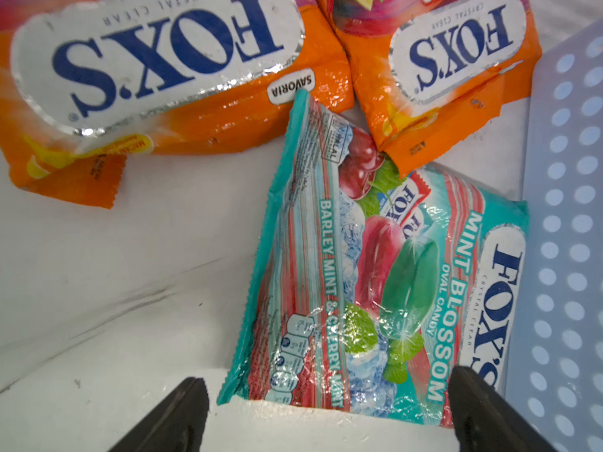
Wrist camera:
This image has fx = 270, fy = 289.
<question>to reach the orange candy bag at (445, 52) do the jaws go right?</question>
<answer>Yes.</answer>
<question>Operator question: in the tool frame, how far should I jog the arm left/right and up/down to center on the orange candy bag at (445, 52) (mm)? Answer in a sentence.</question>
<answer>To center the orange candy bag at (445, 52) on the tool axis, the gripper moves 65 mm right and 102 mm up.</answer>
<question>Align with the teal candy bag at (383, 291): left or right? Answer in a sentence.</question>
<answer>Aligning the TCP with the teal candy bag at (383, 291) requires a shift to the right.</answer>
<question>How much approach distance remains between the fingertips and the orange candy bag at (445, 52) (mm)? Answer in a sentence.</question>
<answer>Moving straight along its axis, the tool tip reaches the level of the orange candy bag at (445, 52) after 92 mm.</answer>
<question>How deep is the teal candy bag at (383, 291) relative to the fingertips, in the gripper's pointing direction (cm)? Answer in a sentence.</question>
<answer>Looking down the gripper's axis, the fingertips are behind the teal candy bag at (383, 291) by 5 cm.</answer>
